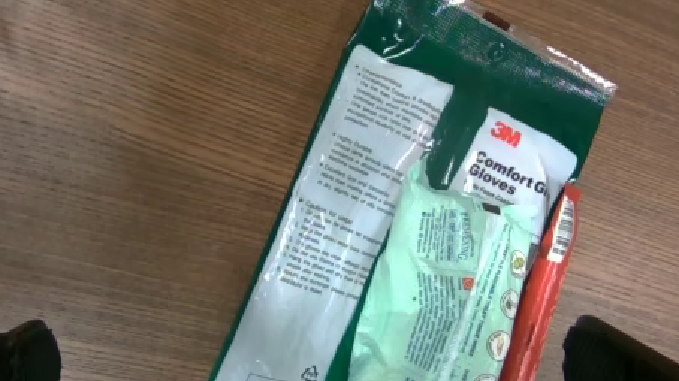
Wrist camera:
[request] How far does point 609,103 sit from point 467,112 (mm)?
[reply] Looks like 94 millimetres.
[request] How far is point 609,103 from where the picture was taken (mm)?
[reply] Approximately 271 millimetres.
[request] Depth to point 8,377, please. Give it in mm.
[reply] 75 millimetres or so.
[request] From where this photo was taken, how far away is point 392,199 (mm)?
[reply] It's about 228 millimetres away.
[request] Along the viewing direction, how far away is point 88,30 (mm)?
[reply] The depth is 210 millimetres.
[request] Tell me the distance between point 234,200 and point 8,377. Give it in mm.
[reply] About 154 millimetres, straight-line.
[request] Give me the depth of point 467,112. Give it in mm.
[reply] It's roughly 235 millimetres from the lens.
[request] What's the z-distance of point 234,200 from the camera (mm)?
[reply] It's roughly 227 millimetres from the lens.
